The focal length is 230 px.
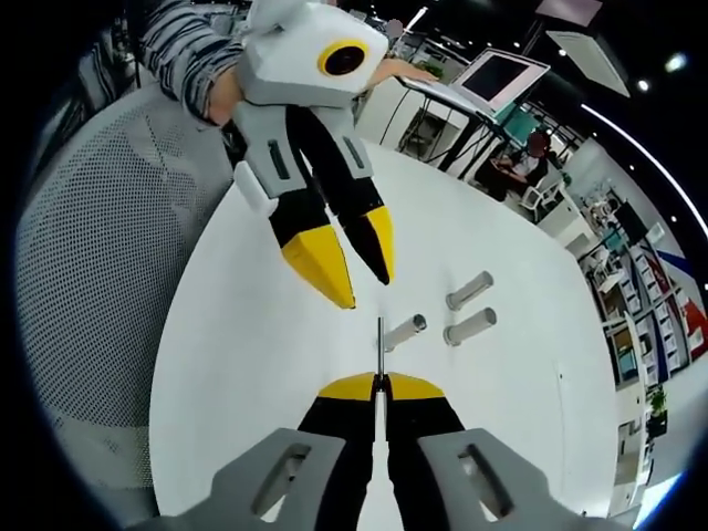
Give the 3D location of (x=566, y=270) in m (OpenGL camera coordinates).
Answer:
(0.665, 0.000, -0.577)

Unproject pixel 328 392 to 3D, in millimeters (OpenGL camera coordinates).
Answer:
(-16, -49, -84)

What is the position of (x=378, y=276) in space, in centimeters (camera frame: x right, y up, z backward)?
(0.7, -0.4, -15.1)

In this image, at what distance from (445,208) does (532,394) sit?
0.351 metres

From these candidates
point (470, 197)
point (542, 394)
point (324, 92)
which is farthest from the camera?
point (470, 197)

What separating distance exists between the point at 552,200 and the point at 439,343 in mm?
3655

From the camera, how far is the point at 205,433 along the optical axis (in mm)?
112

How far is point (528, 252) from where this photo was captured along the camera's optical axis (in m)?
0.476

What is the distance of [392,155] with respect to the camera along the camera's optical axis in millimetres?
448

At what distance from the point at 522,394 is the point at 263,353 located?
32.9 cm

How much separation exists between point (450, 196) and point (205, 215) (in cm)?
43.4

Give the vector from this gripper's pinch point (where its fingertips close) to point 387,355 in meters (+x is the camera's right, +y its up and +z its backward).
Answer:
(0.014, -0.019, -0.086)

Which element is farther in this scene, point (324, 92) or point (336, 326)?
point (336, 326)

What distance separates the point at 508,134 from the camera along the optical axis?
1.255 meters

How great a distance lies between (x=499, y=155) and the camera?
1.838 m

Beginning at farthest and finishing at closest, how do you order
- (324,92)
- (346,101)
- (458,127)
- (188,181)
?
(458,127), (188,181), (346,101), (324,92)

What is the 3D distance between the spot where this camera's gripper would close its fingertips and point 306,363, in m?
0.079

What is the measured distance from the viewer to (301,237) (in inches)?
4.12

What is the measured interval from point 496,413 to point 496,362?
0.069 meters

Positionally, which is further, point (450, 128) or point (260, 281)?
point (450, 128)

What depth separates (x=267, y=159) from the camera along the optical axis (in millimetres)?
99

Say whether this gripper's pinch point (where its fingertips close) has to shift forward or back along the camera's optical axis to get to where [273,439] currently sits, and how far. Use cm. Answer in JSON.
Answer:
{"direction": "back", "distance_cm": 7.6}

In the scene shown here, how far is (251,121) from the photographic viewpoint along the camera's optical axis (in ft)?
0.306

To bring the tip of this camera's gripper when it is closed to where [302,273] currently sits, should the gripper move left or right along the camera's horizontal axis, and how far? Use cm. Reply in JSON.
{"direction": "left", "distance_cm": 3.7}

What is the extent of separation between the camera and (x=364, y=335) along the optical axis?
214mm

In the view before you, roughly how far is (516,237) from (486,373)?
0.385 metres

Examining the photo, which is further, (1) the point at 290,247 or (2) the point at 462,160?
(2) the point at 462,160
